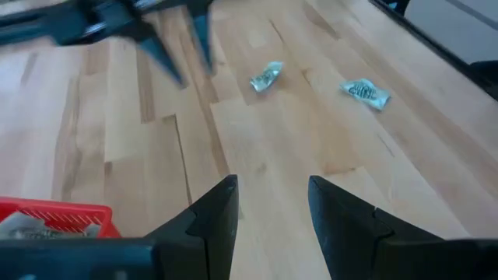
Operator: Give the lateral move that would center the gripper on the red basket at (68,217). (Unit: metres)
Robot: left by 0.157m
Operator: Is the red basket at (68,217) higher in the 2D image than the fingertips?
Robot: no
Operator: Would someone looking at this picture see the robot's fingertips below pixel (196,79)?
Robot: yes
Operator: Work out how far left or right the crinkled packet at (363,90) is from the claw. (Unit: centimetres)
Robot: right by 12.6cm
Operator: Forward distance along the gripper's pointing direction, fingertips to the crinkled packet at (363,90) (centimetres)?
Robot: 21.2cm
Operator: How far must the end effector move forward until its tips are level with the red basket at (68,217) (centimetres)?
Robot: 7.0cm
